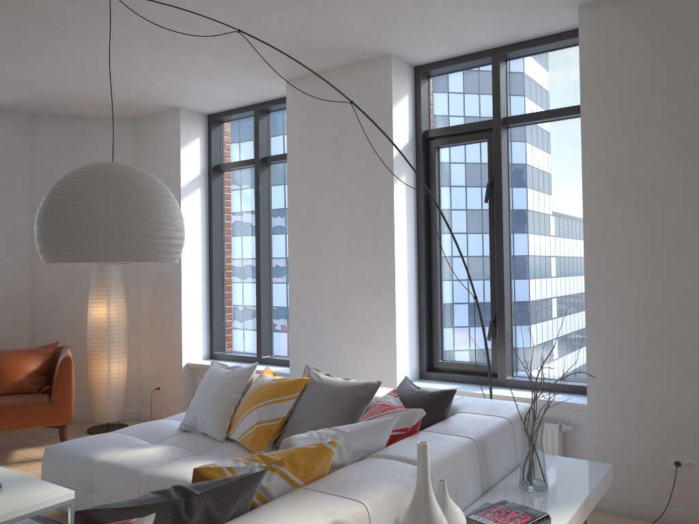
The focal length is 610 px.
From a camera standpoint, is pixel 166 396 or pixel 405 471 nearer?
pixel 405 471

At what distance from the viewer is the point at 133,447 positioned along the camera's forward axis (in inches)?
137

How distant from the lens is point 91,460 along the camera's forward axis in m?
3.34

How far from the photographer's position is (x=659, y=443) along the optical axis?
11.1ft

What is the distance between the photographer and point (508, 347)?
14.0ft

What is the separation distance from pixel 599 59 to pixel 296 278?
265 cm

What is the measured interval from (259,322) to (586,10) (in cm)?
360

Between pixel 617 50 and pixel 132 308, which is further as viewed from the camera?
pixel 132 308

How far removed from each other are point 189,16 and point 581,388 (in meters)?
3.41

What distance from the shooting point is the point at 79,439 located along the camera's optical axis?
364 centimetres

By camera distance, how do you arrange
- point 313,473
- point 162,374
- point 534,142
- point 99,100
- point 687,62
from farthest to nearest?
point 162,374, point 99,100, point 534,142, point 687,62, point 313,473

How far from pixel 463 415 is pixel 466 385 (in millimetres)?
1483

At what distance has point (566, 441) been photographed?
380 centimetres

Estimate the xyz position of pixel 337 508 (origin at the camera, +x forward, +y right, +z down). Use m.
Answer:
(1.75, -0.03, 0.71)

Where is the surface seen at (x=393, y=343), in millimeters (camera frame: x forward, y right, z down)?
(4347, 316, 586)

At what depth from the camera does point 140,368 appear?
598cm

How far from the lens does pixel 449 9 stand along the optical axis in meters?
3.67

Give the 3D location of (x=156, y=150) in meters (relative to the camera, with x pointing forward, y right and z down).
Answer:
(5.87, -1.87, -1.08)

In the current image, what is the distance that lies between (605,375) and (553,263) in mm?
914

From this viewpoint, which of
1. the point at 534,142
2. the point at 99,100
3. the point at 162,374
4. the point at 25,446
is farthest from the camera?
the point at 162,374

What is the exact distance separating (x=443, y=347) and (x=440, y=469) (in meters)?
2.47

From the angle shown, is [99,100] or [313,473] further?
[99,100]

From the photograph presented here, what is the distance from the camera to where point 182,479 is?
2948 millimetres
